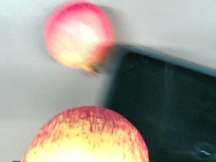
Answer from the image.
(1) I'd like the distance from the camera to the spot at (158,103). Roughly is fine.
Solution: 15 inches
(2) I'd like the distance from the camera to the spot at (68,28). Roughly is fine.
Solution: 11 inches
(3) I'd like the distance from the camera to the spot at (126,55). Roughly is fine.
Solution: 14 inches
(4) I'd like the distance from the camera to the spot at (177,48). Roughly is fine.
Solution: 14 inches
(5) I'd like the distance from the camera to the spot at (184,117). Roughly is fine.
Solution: 15 inches
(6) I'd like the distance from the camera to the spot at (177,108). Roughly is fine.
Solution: 15 inches
